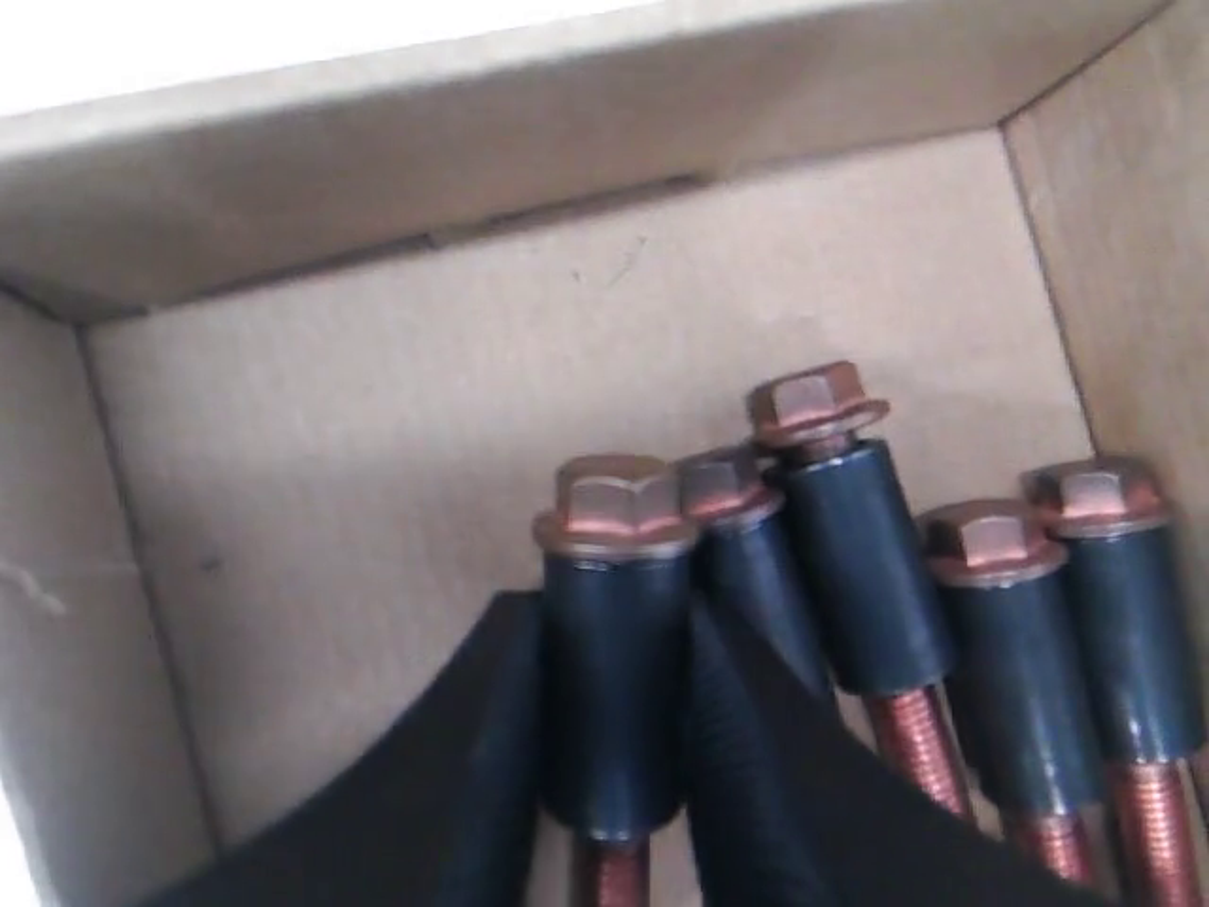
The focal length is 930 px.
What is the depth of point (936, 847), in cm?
6.5
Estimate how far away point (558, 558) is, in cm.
10.7
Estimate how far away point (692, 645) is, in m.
0.10
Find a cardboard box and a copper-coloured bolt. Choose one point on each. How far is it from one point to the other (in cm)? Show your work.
Cardboard box: at (322, 310), depth ≈ 13.8 cm
Copper-coloured bolt: at (807, 414), depth ≈ 12.7 cm
Difference across the image ≈ 7.1 cm
Depth difference = 13.8 - 12.7 = 1.1 cm
Total distance = sqrt(difference across the image^2 + depth difference^2) = sqrt(7.1^2 + 1.1^2) = 7.2 cm
